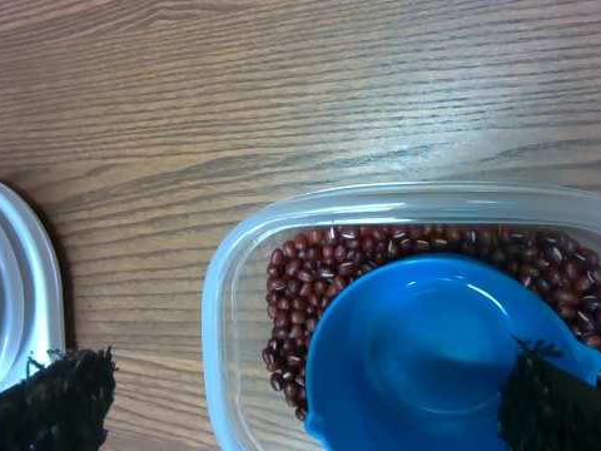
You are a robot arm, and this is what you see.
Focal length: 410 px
depth reading for the spot at (554, 338) ... 0.116 m
closest between the spot at (30, 290) and the spot at (517, 189) ... the spot at (517, 189)
the spot at (142, 421) to the spot at (581, 318) depth separation ... 0.116 m
estimated depth of the spot at (175, 297) ... 0.246 m
straight-line distance the spot at (142, 421) to the spot at (246, 139) ... 0.190 m
the spot at (581, 318) ↔ the spot at (175, 297) distance ... 0.205 m
lens-to-spot at (246, 139) distance ... 0.224 m
